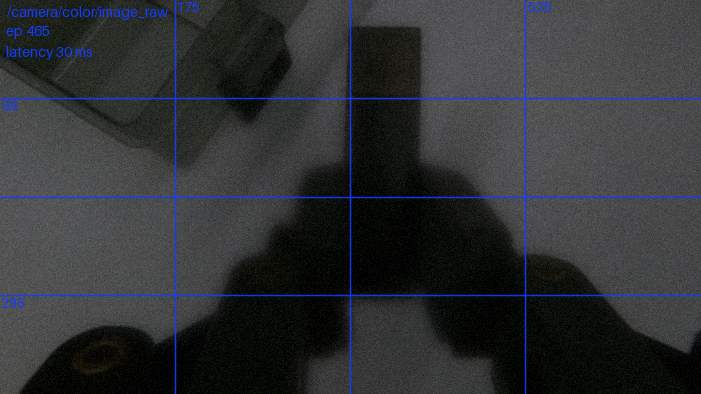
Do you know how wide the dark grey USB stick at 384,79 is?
about 0.6 inches
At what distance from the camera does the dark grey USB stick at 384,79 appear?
about 3.5 inches
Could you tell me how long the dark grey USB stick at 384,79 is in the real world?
about 2.2 inches
